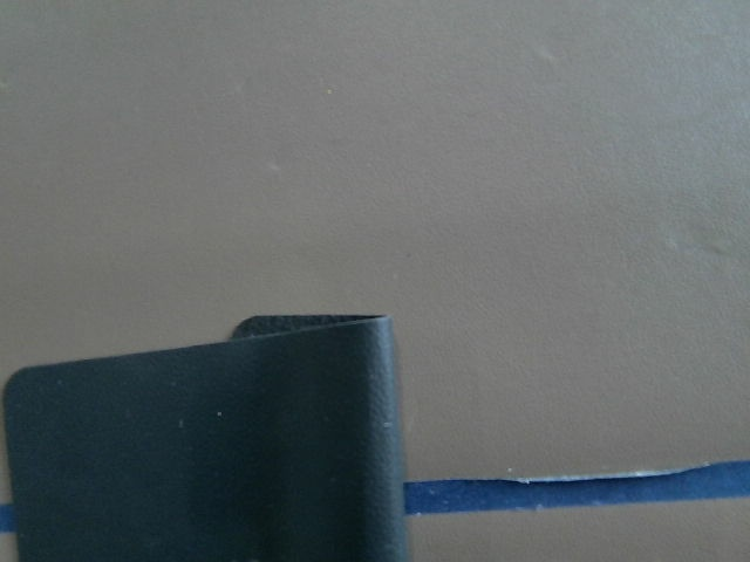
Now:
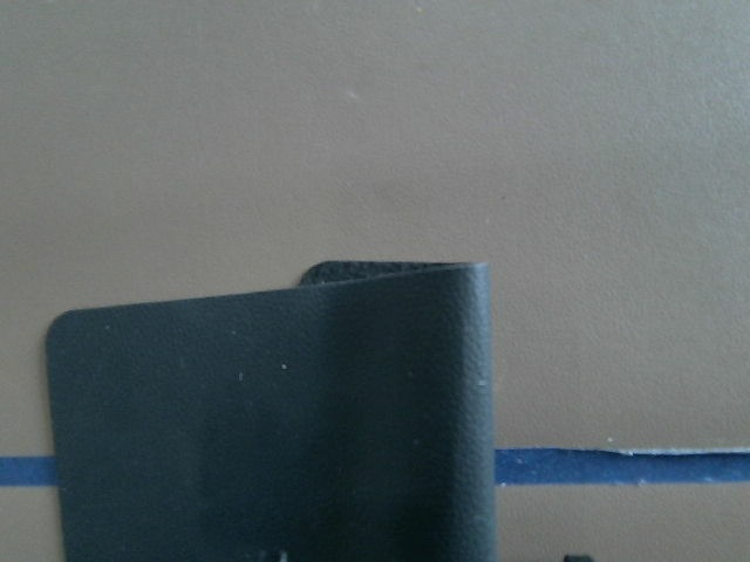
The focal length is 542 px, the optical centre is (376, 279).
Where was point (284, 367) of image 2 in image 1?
[219, 414]
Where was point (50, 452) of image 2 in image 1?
[9, 500]
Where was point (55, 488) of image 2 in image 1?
[14, 535]
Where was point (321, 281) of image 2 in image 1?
[251, 334]
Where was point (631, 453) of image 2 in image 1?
[527, 481]
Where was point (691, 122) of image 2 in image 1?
[566, 185]
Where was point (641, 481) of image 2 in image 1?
[538, 506]
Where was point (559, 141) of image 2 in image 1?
[454, 204]
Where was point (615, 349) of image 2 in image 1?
[510, 388]
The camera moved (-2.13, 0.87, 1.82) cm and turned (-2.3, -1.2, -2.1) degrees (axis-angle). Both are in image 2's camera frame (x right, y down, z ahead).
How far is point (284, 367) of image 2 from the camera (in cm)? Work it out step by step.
In image 1: (219, 414)
Lens distortion: small
Corrected for the turn = (219, 414) rotated by (2.3, 1.2, 2.1) degrees = (228, 385)
Shift in x = 228 − 284 = -56 px
Pixels from centre = 228 − 376 = -148 px
Depth = (focal length × move right − pixels from centre × move ahead) / shift = (542 × (-2.13) − (-148) × 1.82) / (-56) = (-1154.46 − (-269.36)) / (-56) = -885.1 / (-56) = 15.8 cm
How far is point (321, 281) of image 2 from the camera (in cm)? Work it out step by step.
In image 1: (251, 334)
Lens distortion: small
Corrected for the turn = (251, 334) rotated by (2.3, 1.2, 2.1) degrees = (262, 308)
Shift in x = 262 − 321 = -59 px
Pixels from centre = 262 − 376 = -114 px
Depth = (focal length × move right − pixels from centre × move ahead) / shift = (542 × (-2.13) − (-114) × 1.82) / (-59) = (-1154.46 − (-207.48)) / (-59) = -946.98 / (-59) = 16.1 cm
